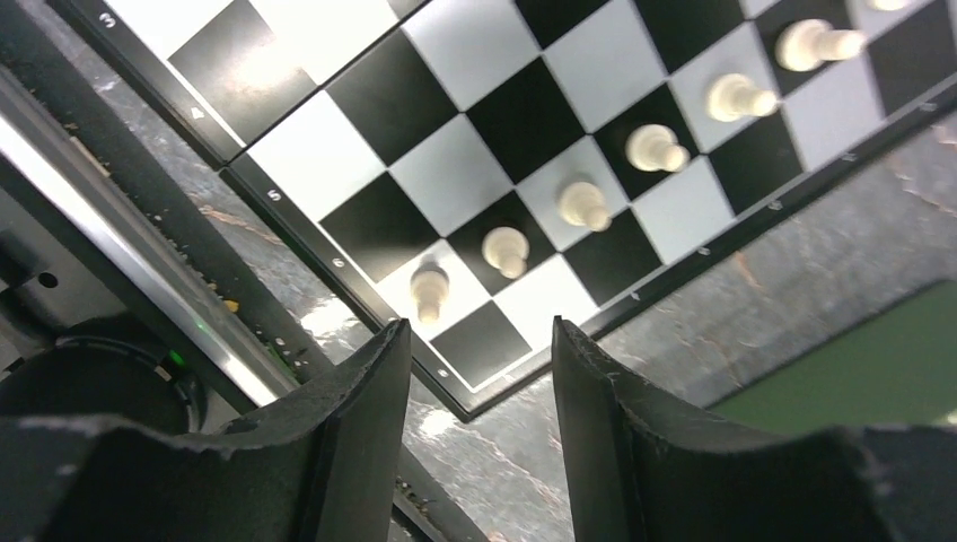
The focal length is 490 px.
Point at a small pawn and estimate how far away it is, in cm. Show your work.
Pixel: (656, 153)
Edges: (656, 171), (658, 125)
Size in the image = sqrt((658 - 656)^2 + (171 - 125)^2) = 46 px
Actual size: about 1.6 cm
Depth = focal length * actual size / size in the image = 490 * 1.6 / 46 = 17.0 cm
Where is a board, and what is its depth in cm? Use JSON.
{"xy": [413, 153], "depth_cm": 16.5}
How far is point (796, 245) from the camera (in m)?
0.218
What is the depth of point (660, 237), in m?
0.189
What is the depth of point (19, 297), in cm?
17.7
